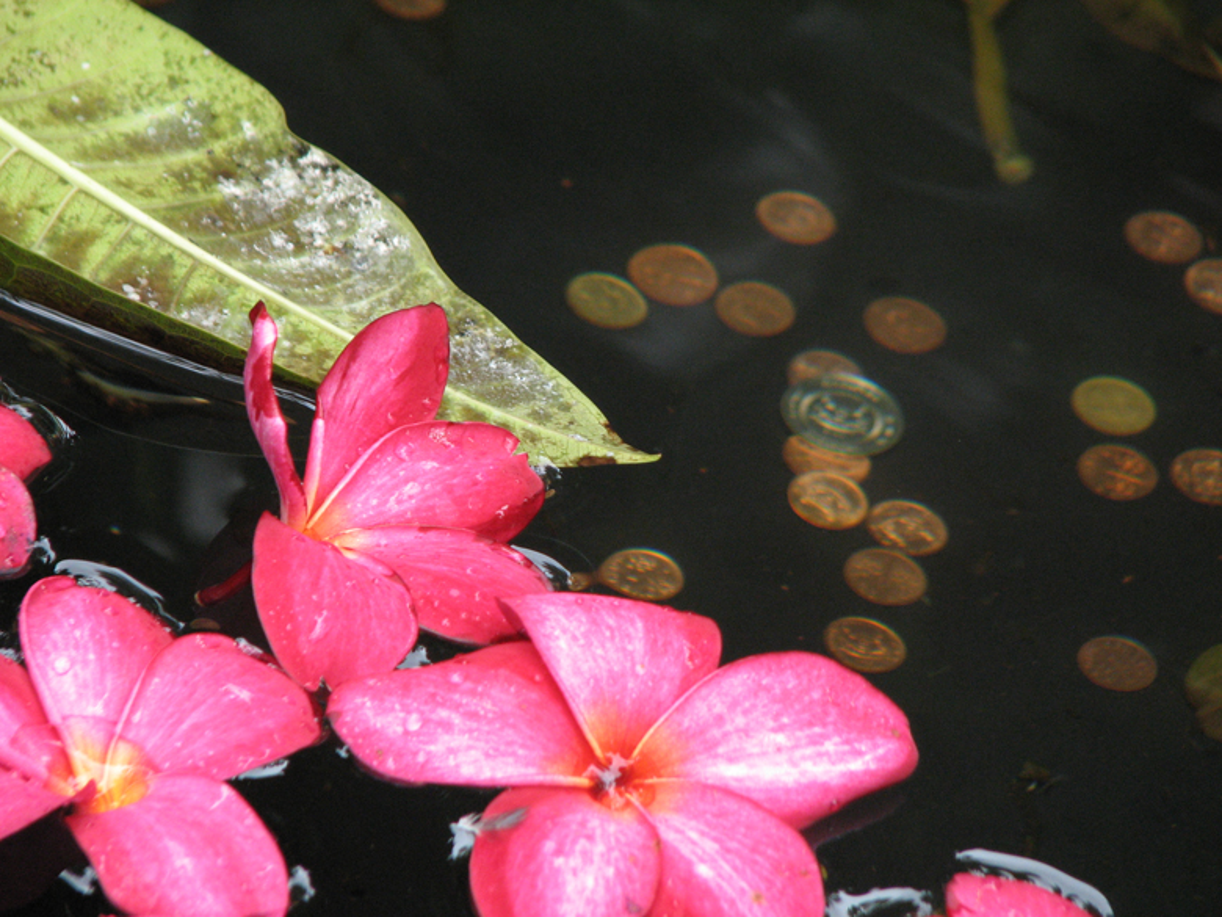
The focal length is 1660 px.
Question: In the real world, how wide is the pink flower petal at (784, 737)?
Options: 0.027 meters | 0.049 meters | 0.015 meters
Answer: 0.027 meters

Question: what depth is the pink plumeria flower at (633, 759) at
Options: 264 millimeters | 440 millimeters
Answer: 264 millimeters

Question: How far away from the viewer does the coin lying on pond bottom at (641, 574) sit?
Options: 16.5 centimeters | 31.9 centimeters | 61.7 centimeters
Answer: 31.9 centimeters

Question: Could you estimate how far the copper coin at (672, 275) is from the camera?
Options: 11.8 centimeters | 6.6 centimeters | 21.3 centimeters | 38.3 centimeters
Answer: 38.3 centimeters

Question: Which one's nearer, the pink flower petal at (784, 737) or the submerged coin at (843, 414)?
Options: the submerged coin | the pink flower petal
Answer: the pink flower petal

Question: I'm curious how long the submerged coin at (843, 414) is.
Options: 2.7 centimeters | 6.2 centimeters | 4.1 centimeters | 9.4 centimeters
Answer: 2.7 centimeters

